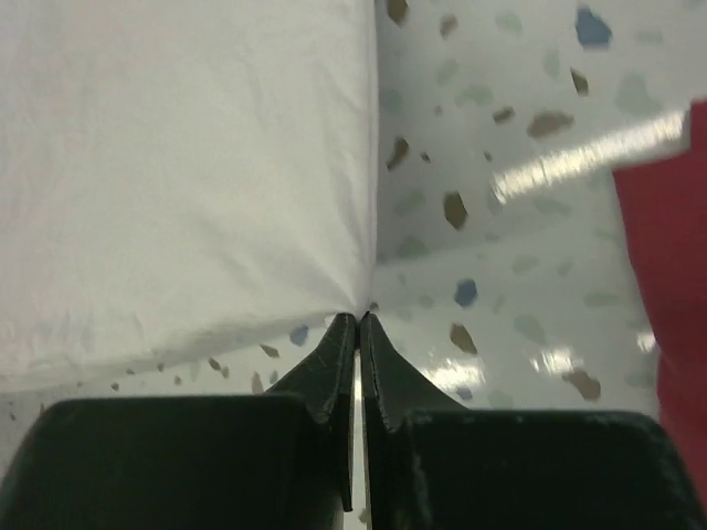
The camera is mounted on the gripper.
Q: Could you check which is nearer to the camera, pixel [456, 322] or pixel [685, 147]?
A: Pixel [685, 147]
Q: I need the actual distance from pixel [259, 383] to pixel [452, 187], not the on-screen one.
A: 7.8 inches
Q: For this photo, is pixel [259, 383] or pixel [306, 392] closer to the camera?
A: Pixel [306, 392]
